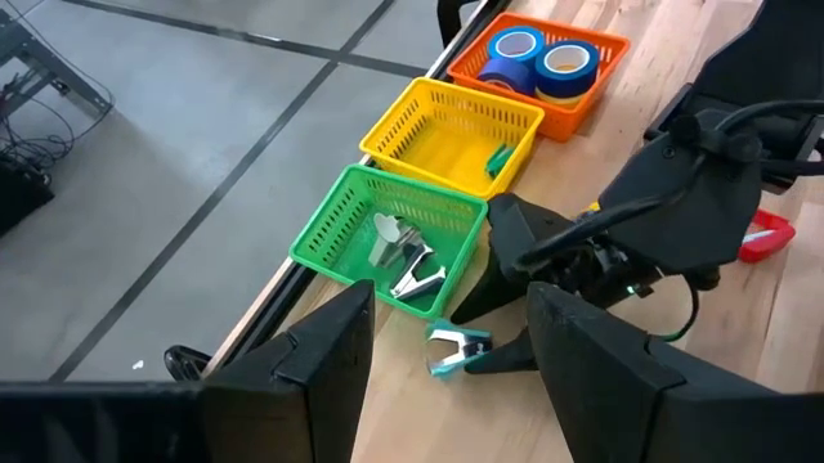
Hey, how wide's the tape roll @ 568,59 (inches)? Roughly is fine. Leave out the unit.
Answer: 2
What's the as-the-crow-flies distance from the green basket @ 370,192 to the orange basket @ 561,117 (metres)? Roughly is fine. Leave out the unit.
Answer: 0.20
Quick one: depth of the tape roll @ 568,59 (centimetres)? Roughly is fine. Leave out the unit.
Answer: 43
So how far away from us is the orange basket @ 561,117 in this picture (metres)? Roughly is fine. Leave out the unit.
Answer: 0.40
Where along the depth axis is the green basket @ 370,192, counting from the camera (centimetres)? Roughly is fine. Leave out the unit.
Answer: 43
